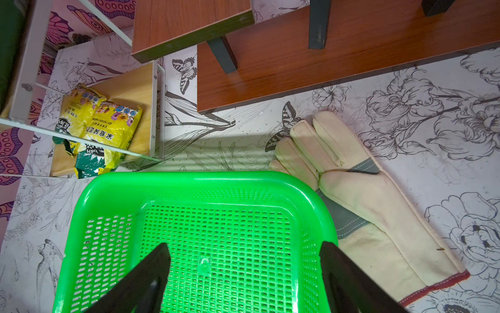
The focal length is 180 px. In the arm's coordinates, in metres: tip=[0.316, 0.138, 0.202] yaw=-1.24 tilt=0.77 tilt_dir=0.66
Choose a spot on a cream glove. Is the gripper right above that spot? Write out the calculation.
Cream glove: at (364, 190)
Where the gripper would land: (283, 221)
Error right in the image ≈ 0.109 m
Error up in the image ≈ 0.042 m
Image right, in the arm's axes = (cos(yaw), sin(yaw)) = (cos(-1.24), sin(-1.24)) = (0.325, -0.946)
Image up, in the arm's axes = (-sin(yaw), cos(yaw)) = (0.946, 0.325)
Move = error right × image right + error up × image up = 0.109 × (0.325, -0.946) + 0.042 × (0.946, 0.325) = (0.075, -0.089) m
Target = tip + move = (0.316, 0.138) + (0.075, -0.089) = (0.391, 0.049) m
Distance to move = √(0.075² + (-0.089)²) = 0.116 m
Lined up (within 0.02 m)? 0.116 ≥ 0.02, so no
